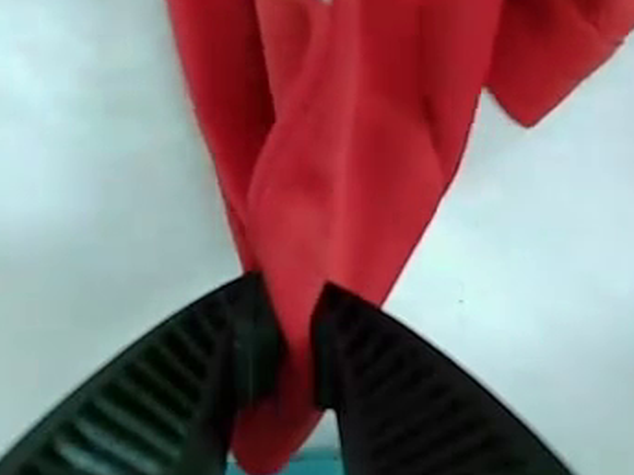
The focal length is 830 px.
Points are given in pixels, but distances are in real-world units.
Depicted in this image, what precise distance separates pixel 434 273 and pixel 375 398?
66 millimetres

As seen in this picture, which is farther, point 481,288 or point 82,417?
point 481,288

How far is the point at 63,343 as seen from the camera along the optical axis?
0.562ft

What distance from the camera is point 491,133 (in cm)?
15.4

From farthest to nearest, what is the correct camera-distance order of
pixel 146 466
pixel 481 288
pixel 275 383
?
pixel 481 288 → pixel 275 383 → pixel 146 466

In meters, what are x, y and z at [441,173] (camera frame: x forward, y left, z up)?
(0.149, -0.022, 0.011)

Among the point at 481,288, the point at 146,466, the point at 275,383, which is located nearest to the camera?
the point at 146,466

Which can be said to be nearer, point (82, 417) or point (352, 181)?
point (82, 417)

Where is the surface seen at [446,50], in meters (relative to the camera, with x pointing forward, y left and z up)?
(0.135, -0.021, 0.031)

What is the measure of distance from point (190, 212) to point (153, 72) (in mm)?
28

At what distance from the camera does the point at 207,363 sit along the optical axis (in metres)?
0.111

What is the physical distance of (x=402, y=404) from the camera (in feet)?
0.340

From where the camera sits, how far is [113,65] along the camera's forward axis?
0.473 feet

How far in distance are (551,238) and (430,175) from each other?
1.35 inches

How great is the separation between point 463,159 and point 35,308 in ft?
0.291

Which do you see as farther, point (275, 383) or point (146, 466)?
point (275, 383)

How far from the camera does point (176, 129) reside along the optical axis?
15.0cm

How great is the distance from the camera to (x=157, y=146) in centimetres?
15.2

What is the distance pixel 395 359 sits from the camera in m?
0.113

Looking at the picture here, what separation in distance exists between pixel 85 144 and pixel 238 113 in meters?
0.030

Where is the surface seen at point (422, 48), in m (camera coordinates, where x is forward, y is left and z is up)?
(0.136, -0.018, 0.031)

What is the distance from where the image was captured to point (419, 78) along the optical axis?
13.8 cm
